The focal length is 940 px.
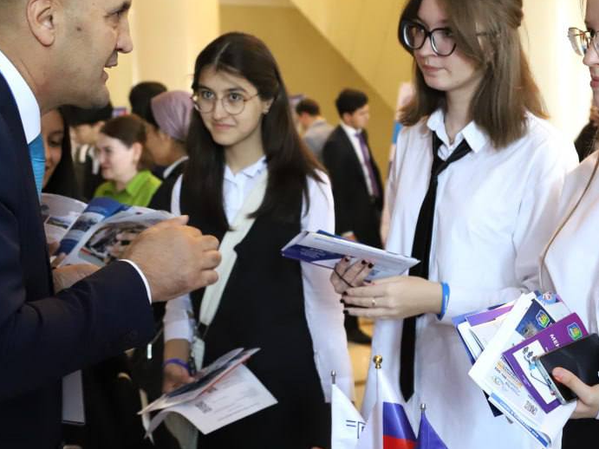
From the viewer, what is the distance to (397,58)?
1041 centimetres

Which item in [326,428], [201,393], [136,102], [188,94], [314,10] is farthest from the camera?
[314,10]

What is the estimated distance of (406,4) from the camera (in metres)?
2.51

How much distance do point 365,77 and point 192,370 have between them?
28.2 feet

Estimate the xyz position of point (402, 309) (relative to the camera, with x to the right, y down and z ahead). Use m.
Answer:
(0.25, 0.20, 2.24)

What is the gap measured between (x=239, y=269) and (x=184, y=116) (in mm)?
2091

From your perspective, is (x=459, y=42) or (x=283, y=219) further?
(x=283, y=219)

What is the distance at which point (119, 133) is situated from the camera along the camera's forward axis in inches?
195

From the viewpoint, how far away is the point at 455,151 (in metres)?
2.48

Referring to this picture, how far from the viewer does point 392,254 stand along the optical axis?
212 cm

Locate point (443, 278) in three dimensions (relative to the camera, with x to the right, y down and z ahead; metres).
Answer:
(0.37, 0.14, 2.40)

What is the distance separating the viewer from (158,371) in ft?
11.6

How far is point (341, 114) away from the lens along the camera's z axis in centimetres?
919

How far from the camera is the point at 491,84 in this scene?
244 centimetres

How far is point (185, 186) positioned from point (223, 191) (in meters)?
0.15

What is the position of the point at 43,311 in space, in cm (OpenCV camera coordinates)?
(-40, 14, 147)

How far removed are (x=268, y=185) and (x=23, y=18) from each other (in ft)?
4.68

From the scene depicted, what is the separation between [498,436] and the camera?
2302 millimetres

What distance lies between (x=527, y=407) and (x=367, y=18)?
982 cm

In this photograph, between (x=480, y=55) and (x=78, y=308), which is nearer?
(x=78, y=308)

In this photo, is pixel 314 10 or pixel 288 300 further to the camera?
pixel 314 10

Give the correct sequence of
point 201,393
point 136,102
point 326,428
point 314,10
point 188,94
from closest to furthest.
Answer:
1. point 201,393
2. point 326,428
3. point 188,94
4. point 136,102
5. point 314,10

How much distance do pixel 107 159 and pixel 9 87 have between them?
11.3 ft
